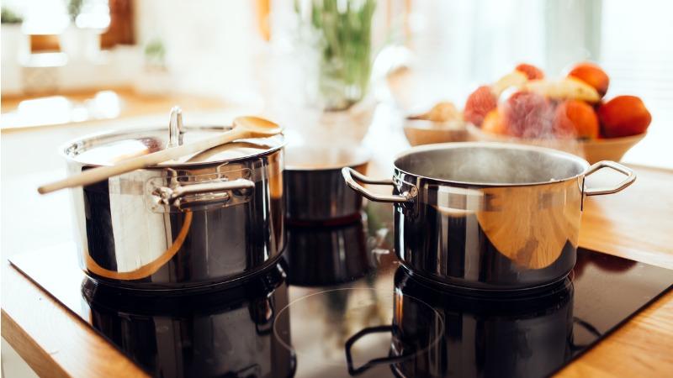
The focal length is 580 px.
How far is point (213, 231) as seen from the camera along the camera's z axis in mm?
563

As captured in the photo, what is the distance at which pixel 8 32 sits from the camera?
2.57 m

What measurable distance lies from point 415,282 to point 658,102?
1.90 metres

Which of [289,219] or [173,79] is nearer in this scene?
[289,219]

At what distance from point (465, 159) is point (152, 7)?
103 inches

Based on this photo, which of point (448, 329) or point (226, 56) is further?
point (226, 56)

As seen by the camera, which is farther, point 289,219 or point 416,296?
point 289,219

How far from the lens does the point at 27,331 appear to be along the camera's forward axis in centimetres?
53

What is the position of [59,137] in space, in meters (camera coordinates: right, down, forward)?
(-0.95, -0.18, 2.00)

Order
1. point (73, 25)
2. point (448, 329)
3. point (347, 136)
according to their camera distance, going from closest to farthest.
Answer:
1. point (448, 329)
2. point (347, 136)
3. point (73, 25)

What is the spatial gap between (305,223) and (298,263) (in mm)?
128

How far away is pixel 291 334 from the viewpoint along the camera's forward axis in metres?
0.52

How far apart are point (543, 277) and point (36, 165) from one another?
188cm

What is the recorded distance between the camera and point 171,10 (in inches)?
114

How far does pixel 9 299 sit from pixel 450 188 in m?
0.47

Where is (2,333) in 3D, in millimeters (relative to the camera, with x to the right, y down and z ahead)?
(-335, 145, 586)

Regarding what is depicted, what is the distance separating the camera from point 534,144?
897 millimetres

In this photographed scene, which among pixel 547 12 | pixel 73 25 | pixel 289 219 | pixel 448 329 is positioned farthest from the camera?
pixel 73 25

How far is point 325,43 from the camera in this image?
1.44m

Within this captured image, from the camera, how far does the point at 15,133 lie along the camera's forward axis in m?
1.92

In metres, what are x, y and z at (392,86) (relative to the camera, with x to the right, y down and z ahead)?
(0.16, -0.29, 1.62)

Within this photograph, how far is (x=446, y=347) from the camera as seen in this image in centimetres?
50

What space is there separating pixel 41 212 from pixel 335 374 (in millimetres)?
678
